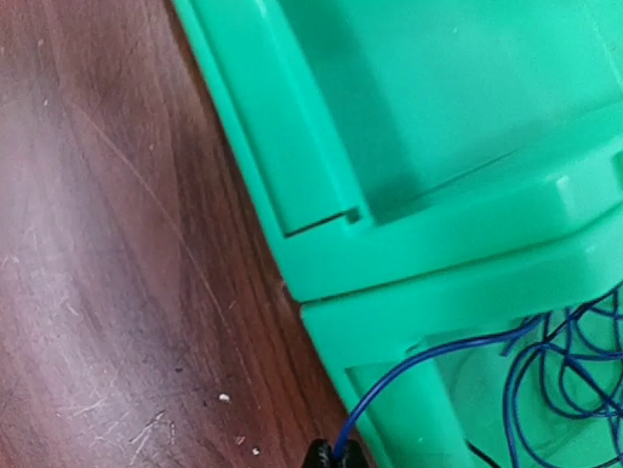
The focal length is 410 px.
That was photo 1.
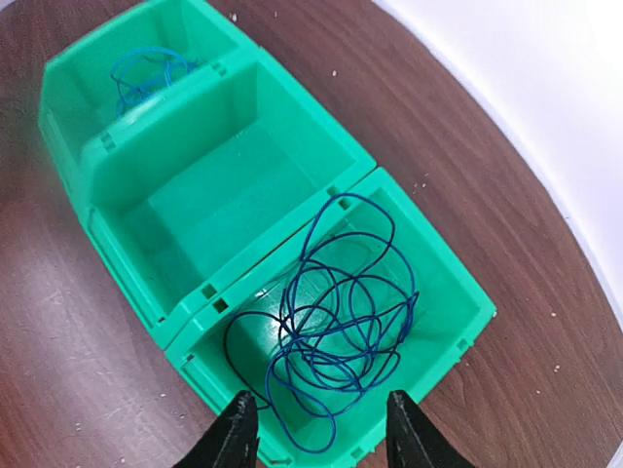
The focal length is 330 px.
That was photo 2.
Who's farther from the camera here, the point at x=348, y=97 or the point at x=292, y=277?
point at x=348, y=97
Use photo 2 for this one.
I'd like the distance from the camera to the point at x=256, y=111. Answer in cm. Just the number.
26.3
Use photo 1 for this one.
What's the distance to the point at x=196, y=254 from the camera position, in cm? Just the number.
12.2
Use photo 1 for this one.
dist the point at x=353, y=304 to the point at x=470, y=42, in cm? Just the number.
11.1
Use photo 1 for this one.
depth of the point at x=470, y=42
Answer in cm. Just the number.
13.2
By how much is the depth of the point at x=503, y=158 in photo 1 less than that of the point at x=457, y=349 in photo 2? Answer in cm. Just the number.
4.9
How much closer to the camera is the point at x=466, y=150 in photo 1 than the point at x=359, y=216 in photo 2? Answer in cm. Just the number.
9.3
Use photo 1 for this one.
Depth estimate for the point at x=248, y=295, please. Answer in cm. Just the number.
12.4
